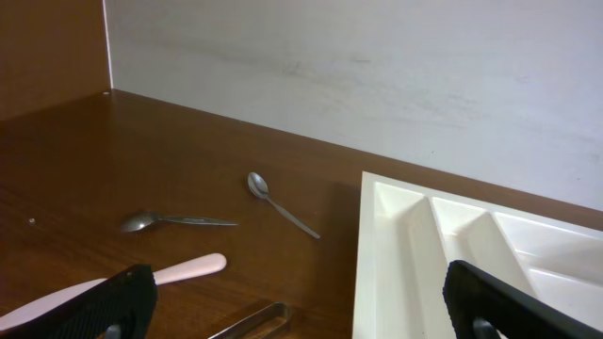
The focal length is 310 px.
The steel spoon at pixel (x=256, y=183) closer than 50 cm to the fingertips?
yes
If the hand keeps moving straight where it points, how far until the fingertips are level with the slim silver utensil at pixel (x=145, y=217)?
about 21.1 cm
What direction, left or right, puts the gripper in line with the slim silver utensil at pixel (x=145, y=217)?
left
